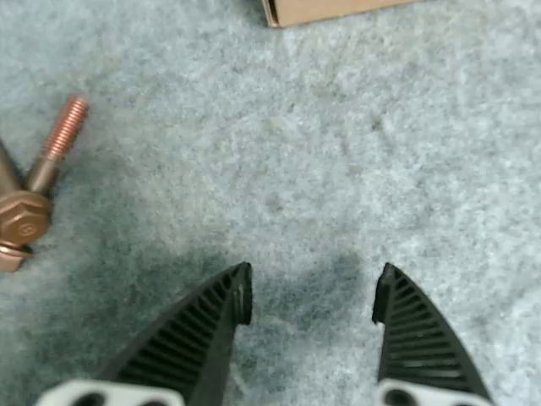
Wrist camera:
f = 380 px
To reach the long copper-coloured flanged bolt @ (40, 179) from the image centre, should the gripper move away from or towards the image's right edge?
away from
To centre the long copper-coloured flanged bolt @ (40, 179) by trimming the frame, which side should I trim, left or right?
right
